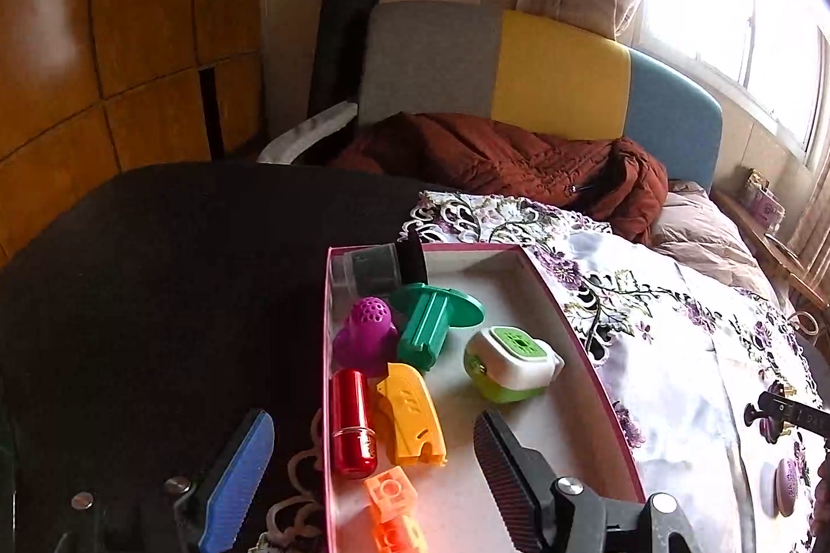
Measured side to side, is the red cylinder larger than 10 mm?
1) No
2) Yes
2
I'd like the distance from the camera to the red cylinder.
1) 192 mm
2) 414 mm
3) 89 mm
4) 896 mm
1
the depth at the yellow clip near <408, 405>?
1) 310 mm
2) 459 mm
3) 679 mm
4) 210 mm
4
